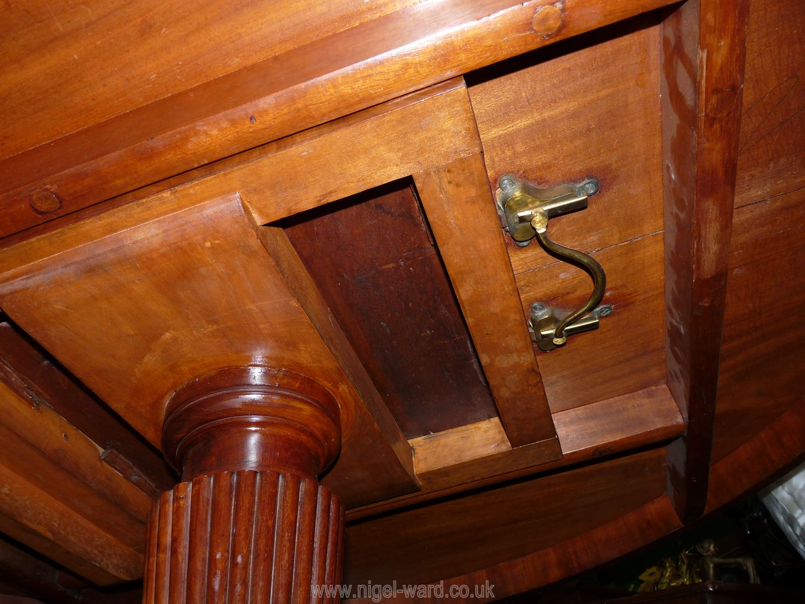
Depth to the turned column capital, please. ~73.4 centimeters
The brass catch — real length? ~11.9 centimeters
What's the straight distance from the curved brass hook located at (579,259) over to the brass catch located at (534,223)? ~5.7 centimeters
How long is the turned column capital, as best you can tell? ~13.6 centimeters
